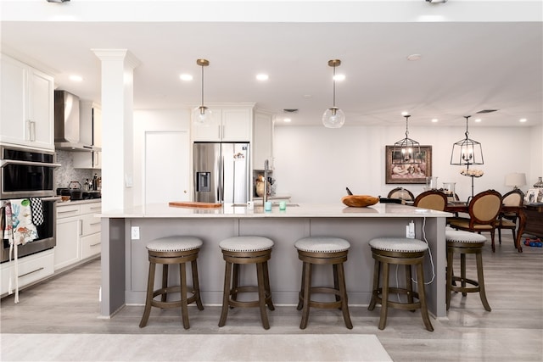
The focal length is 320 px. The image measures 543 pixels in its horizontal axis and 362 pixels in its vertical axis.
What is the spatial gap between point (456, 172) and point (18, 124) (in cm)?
777

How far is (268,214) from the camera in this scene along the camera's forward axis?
8.41 ft

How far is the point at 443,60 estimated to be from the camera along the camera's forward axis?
323cm

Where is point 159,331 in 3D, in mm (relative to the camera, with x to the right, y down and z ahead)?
(-833, 1120, 2365)

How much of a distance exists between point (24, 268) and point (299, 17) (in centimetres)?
346

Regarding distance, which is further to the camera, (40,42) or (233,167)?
(233,167)

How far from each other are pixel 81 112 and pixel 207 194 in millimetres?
2270

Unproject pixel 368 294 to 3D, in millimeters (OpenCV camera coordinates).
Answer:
(871, 1019, 2859)

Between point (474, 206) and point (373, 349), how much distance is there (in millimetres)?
3567

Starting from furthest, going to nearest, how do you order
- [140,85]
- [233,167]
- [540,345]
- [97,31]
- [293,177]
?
[293,177] > [233,167] > [140,85] > [97,31] > [540,345]

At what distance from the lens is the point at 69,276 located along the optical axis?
12.1 feet

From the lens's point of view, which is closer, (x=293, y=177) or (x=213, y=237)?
(x=213, y=237)

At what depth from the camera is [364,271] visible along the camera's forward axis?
9.43 ft

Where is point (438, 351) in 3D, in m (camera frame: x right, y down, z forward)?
(1.10, 1.13, 2.11)

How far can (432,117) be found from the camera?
241 inches

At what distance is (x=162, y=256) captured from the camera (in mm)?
2408

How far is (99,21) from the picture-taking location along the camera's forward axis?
2.47 metres

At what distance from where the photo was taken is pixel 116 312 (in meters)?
2.68

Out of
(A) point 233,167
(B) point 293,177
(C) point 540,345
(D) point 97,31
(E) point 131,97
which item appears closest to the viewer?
(C) point 540,345

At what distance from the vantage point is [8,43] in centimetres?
285

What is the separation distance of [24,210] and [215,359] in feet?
7.96

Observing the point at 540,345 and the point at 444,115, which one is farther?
the point at 444,115

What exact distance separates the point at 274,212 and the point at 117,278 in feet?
4.78
